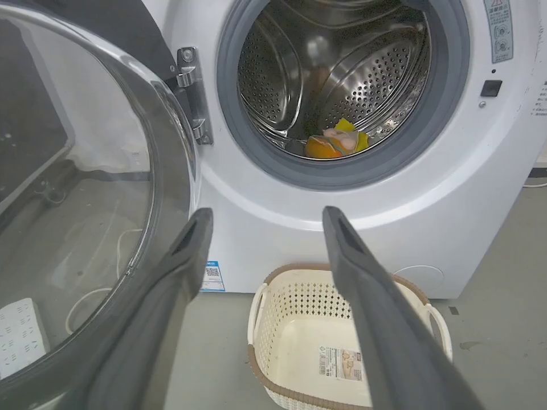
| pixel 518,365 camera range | 20.6 inches. |
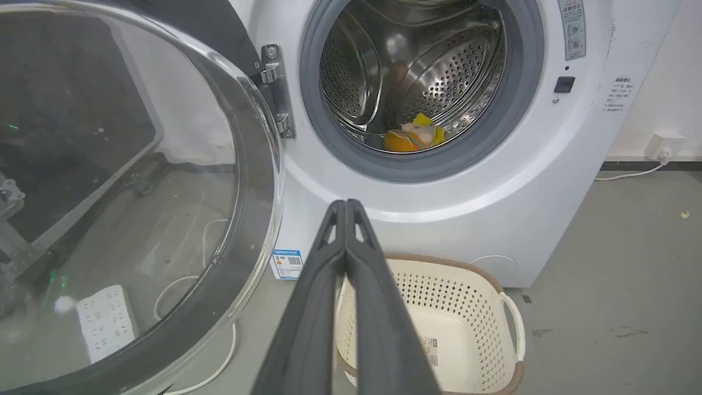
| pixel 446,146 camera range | 18.7 inches. |
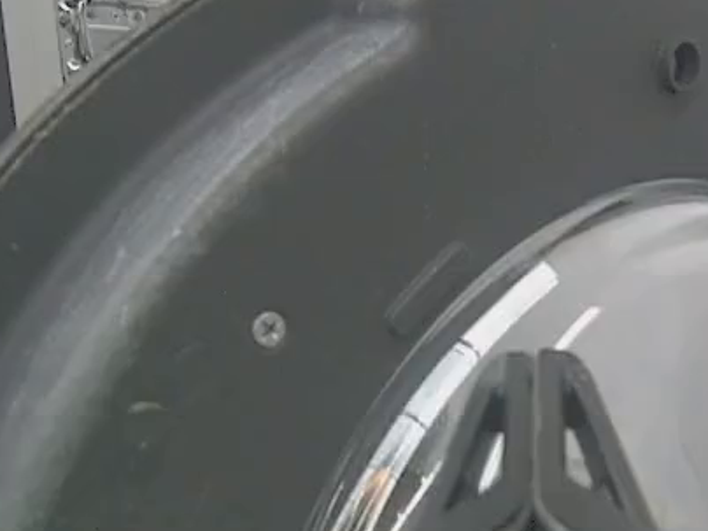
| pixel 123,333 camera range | 6.0 inches. |
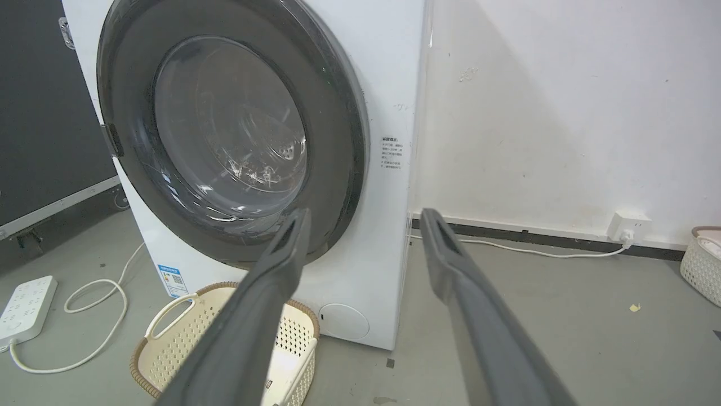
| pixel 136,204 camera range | 23.3 inches. |
